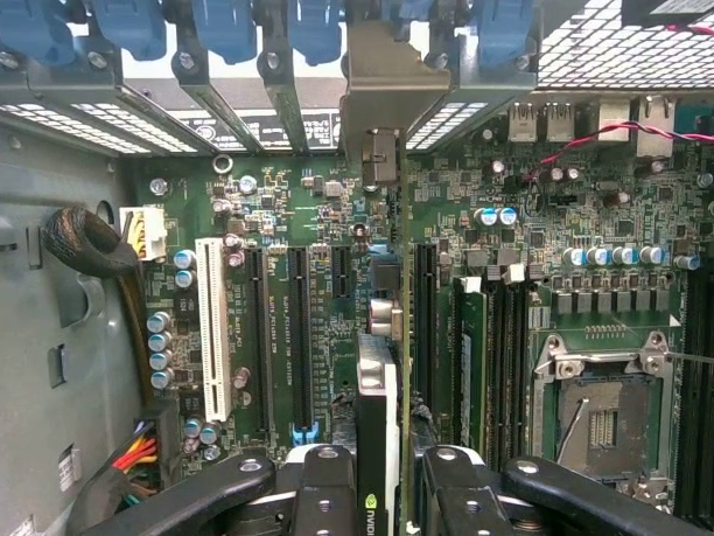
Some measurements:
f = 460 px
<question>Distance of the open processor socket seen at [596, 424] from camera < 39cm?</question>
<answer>Yes</answer>
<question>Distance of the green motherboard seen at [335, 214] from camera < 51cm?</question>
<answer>Yes</answer>
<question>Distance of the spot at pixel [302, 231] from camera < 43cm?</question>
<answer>Yes</answer>
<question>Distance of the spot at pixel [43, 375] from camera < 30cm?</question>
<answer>Yes</answer>
